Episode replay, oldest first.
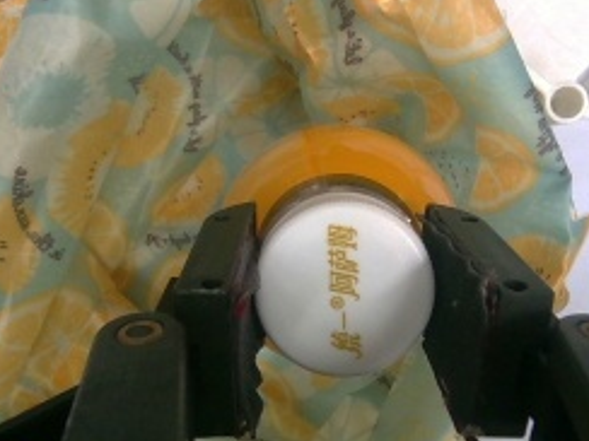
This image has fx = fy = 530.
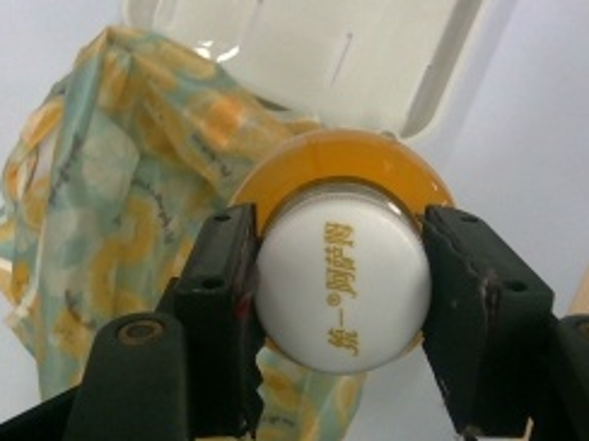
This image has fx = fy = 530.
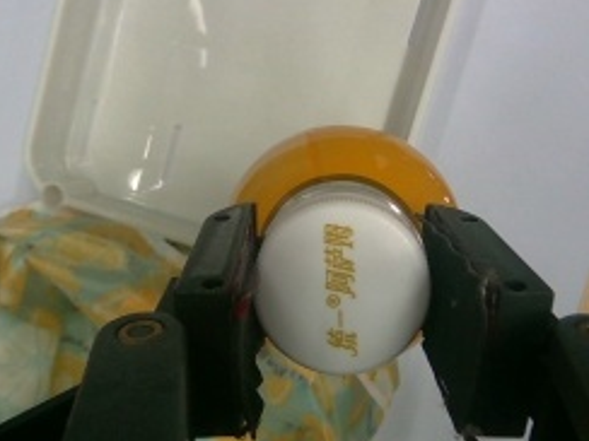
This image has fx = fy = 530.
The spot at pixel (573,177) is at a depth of 11.9 inches.
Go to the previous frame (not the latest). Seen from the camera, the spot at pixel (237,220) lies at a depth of 4.0 inches.
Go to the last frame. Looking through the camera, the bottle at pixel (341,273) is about 3.6 inches away.
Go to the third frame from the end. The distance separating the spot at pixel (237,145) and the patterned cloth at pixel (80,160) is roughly 3.6 inches.
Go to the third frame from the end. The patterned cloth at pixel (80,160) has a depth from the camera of 6.0 inches.
